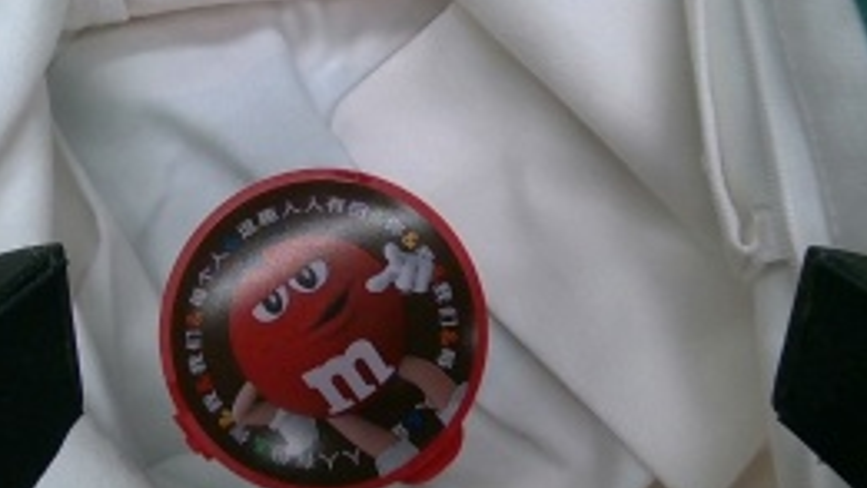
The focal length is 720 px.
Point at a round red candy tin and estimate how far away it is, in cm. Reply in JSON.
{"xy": [323, 320], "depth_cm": 13.7}
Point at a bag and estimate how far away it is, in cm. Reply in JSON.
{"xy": [31, 51], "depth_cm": 17.6}
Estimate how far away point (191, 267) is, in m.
0.141
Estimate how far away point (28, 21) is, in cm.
17.6
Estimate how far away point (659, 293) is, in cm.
20.0
